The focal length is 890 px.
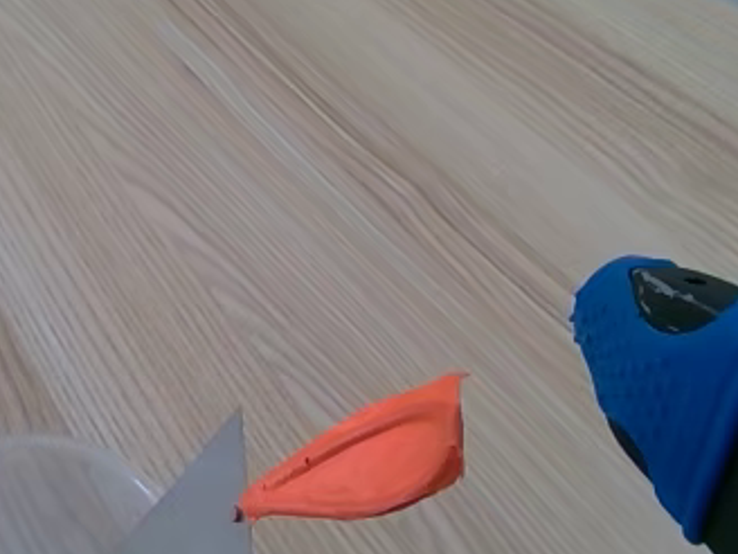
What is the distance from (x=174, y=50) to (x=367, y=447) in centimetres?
35.9

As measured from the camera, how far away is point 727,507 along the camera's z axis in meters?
0.098

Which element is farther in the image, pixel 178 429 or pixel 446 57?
pixel 446 57

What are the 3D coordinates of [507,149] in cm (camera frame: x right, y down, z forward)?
(6.3, -5.9, 41.2)

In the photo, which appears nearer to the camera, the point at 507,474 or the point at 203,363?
the point at 507,474

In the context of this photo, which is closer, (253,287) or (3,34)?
(253,287)

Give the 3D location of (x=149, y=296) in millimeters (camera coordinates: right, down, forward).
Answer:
(-92, 8, 364)

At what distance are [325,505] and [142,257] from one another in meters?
0.249

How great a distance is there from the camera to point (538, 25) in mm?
468

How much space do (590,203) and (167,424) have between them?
0.203m

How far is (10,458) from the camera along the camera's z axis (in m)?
0.227

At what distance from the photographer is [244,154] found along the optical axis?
16.29 inches

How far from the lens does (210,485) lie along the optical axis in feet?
0.626

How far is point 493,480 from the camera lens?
1.029 ft

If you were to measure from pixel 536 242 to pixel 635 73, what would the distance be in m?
0.123

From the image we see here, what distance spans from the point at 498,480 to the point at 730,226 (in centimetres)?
15.7

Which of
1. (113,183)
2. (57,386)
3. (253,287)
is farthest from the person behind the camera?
(113,183)

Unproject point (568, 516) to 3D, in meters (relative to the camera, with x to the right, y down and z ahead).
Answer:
(0.067, 0.081, 0.305)

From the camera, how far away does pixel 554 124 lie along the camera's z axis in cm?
42.2

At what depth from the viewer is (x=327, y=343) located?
349 mm

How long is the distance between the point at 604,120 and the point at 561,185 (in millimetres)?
48

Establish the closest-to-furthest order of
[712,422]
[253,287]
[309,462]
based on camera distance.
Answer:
[712,422]
[309,462]
[253,287]

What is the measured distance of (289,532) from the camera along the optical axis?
0.991 ft
